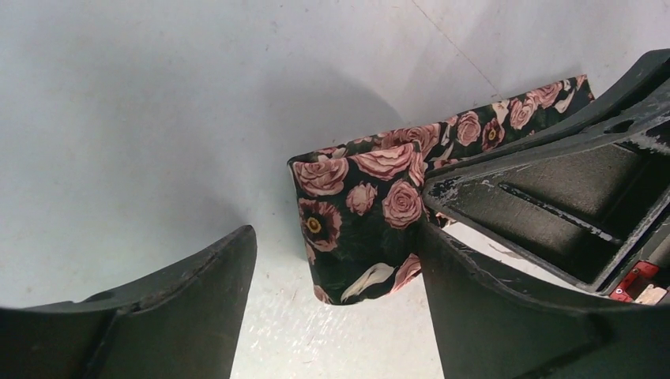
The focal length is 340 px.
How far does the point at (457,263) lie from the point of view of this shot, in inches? Approximately 3.9 in
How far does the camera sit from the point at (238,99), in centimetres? Approximately 13.9 cm
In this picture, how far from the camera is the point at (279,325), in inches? Approximately 6.7 in
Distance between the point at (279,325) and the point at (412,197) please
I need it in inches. Approximately 3.7 in
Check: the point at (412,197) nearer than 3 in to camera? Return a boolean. False
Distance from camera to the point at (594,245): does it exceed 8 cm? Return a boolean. True
